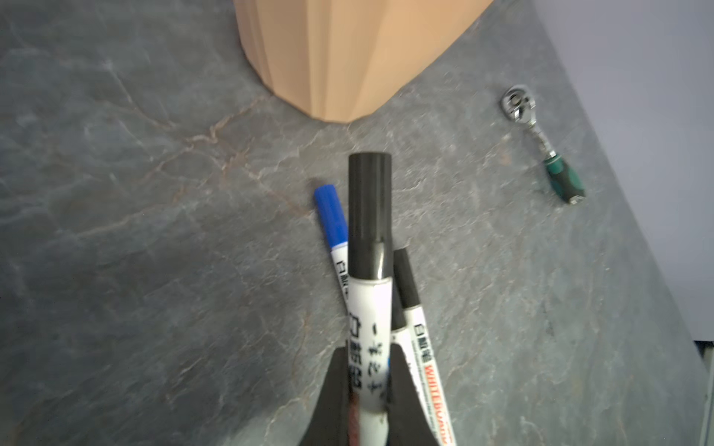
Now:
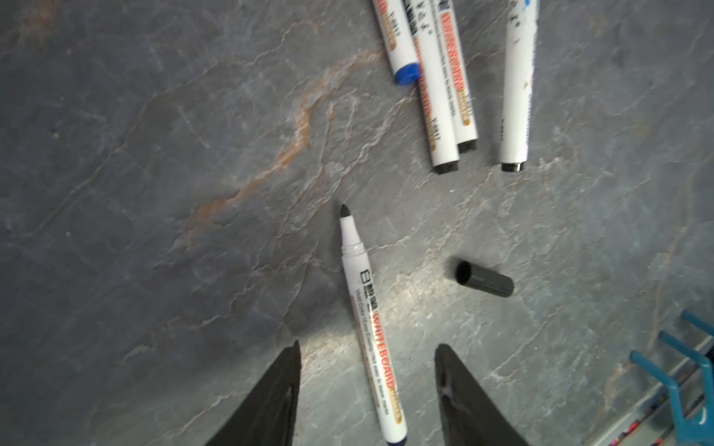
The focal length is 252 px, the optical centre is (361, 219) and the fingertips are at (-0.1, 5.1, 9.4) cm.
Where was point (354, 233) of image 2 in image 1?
out of view
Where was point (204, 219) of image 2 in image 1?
out of view
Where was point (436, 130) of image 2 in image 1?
out of view
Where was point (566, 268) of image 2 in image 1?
out of view
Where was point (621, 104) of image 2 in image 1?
[561, 370]
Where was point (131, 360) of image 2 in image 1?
out of view
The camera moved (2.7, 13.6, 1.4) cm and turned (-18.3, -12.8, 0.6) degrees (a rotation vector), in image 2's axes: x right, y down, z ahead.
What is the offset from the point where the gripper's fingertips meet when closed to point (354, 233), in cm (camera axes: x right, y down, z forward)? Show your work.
Match in image 1: out of view, so can't triangulate
Depth by eye ≈ 13.1 cm
Right of the camera = (x - centre x) * depth / focal length = (354 - 361) * 13.1 / 252 = -0.4 cm
Down from the camera = (y - centre y) * depth / focal length = (233 - 219) * 13.1 / 252 = 0.7 cm
Offset = (right, down, depth) - fingertips = (-0.4, 0.7, 13.1) - (-0.1, 5.1, 9.4) = (-0.3, -4.4, 3.7) cm
Between the fingers? no
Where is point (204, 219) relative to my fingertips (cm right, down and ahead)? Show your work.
Match in image 1: out of view, so can't triangulate
Depth by eye ≈ 12.2 cm
Right of the camera = (x - centre x) * depth / focal length = (204 - 361) * 12.2 / 252 = -7.6 cm
Down from the camera = (y - centre y) * depth / focal length = (219 - 219) * 12.2 / 252 = 0.0 cm
Offset = (right, down, depth) - fingertips = (-7.6, 0.0, 12.2) - (-0.1, 5.1, 9.4) = (-7.5, -5.1, 2.8) cm
Between the fingers? no
